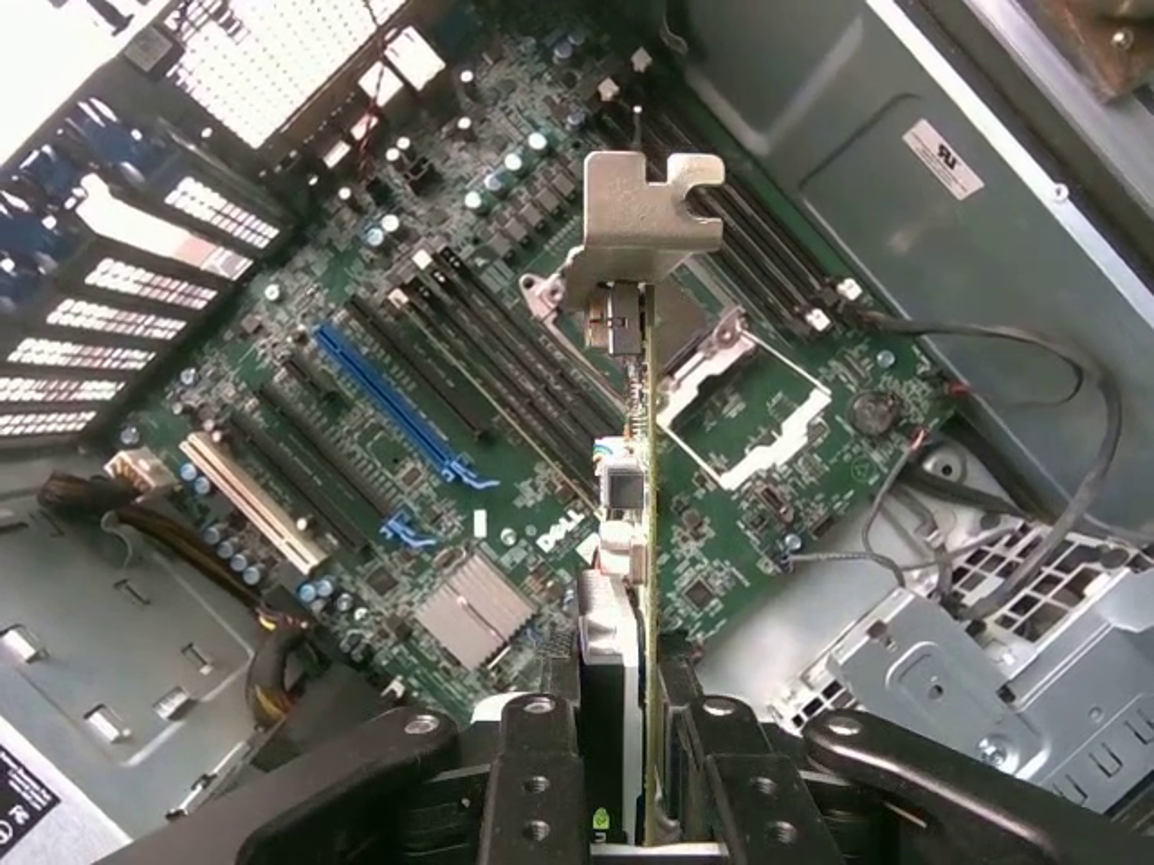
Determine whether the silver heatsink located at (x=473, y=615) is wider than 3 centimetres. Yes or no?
Yes.
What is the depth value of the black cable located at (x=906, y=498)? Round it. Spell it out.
Thirty-seven centimetres.
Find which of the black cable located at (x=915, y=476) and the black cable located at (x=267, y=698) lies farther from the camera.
The black cable located at (x=915, y=476).
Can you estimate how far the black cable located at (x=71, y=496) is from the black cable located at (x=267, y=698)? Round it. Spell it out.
Eleven centimetres.
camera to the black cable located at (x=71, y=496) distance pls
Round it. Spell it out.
Twenty-eight centimetres.
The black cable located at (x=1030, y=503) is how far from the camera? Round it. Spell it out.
Thirty-seven centimetres.
